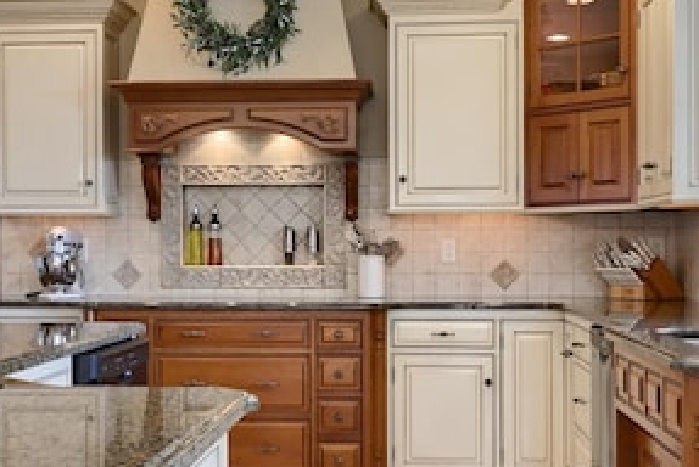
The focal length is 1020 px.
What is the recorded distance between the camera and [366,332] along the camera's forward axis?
4.53 metres

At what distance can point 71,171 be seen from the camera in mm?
4873

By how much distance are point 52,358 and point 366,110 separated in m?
2.88

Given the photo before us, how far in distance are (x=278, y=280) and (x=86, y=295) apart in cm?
97

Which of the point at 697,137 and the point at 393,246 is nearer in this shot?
the point at 697,137

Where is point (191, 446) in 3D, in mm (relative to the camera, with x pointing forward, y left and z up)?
(1285, 202, -271)

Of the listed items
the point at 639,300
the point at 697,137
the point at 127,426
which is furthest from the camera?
the point at 639,300

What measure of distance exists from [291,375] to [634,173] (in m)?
1.69

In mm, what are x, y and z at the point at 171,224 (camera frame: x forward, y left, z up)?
(5183, 910, 43)

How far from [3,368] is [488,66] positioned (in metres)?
3.11

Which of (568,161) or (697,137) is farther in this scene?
(568,161)

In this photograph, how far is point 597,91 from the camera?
450 centimetres

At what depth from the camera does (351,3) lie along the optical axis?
5118 millimetres

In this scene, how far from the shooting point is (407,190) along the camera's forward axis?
189 inches

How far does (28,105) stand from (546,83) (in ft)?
8.00

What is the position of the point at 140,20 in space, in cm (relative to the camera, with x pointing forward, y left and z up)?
(520, 107, 109)

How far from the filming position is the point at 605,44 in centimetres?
453

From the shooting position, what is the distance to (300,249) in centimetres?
517

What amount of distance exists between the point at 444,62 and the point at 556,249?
42.7 inches

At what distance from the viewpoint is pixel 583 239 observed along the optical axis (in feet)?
16.7

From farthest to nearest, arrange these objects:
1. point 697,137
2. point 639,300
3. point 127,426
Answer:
point 639,300
point 697,137
point 127,426

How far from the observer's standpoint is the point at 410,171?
4.79 metres
